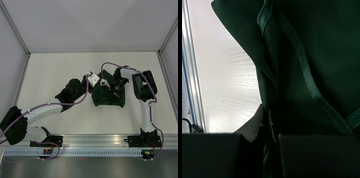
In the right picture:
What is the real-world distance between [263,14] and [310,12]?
0.126ft

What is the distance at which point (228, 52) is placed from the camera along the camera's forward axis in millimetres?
193

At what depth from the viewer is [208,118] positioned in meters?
0.28

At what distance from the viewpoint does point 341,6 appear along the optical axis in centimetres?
9.1

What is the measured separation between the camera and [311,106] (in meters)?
0.12

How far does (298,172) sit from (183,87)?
393 mm

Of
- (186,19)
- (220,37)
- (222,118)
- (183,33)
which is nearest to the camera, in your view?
(220,37)

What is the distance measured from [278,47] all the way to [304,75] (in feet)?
0.12

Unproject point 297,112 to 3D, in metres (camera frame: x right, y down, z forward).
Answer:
(0.023, 0.020, 0.125)

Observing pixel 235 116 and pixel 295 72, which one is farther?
pixel 235 116

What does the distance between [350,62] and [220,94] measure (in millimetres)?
191

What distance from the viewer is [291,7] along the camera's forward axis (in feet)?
0.37

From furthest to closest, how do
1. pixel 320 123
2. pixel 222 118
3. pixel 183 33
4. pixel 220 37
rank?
pixel 183 33
pixel 222 118
pixel 220 37
pixel 320 123

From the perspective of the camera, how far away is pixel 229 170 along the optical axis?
0.03 m

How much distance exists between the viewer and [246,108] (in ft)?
0.61

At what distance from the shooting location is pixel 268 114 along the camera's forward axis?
0.399 ft

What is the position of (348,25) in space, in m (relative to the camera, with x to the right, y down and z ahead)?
(0.049, -0.040, 0.091)

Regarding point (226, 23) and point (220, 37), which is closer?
point (226, 23)

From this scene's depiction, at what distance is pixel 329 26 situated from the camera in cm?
9.8

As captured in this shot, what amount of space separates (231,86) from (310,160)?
0.604ft

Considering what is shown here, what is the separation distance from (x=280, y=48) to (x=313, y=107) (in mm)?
58

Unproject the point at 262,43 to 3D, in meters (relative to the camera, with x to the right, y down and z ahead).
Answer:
(-0.007, -0.038, 0.122)
